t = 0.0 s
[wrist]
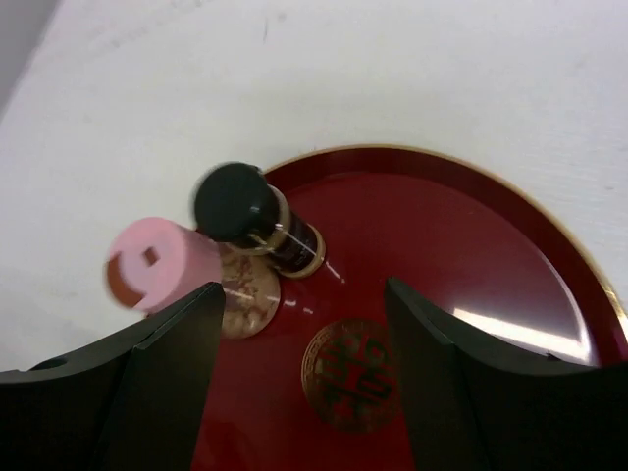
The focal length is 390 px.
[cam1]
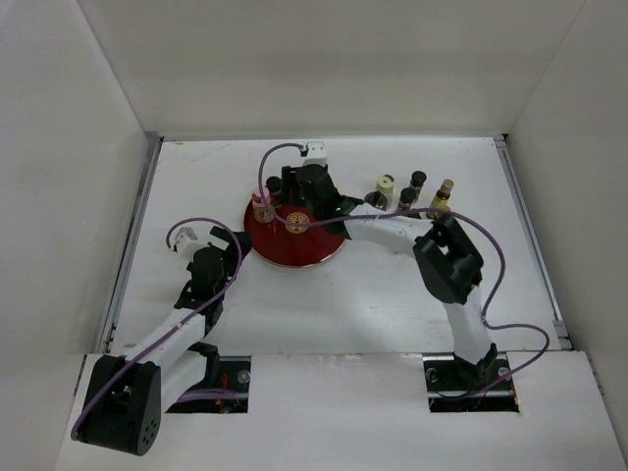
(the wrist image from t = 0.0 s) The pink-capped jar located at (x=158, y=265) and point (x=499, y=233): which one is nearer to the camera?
the pink-capped jar located at (x=158, y=265)
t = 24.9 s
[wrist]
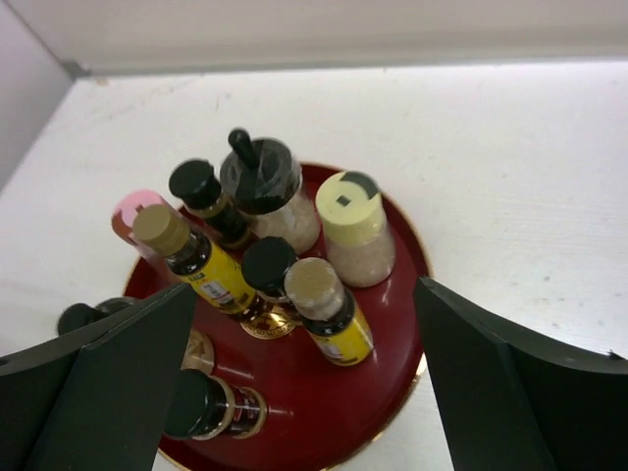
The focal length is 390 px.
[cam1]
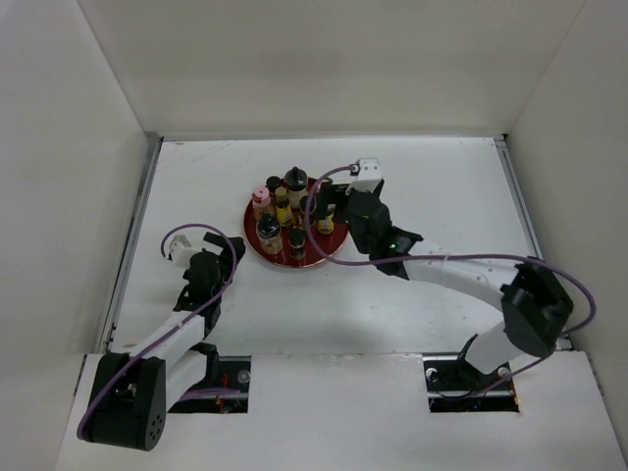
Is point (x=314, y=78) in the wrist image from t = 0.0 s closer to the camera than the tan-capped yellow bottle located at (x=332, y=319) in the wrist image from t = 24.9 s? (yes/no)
no
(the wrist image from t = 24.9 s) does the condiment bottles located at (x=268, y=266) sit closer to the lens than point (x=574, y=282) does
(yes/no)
yes
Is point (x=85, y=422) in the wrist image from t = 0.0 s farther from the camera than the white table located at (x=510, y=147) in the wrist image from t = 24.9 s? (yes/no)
no
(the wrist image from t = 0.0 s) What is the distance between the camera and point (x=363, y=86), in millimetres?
roughly 311 mm
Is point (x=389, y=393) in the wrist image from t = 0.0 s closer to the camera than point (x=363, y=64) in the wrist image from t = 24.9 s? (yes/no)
yes
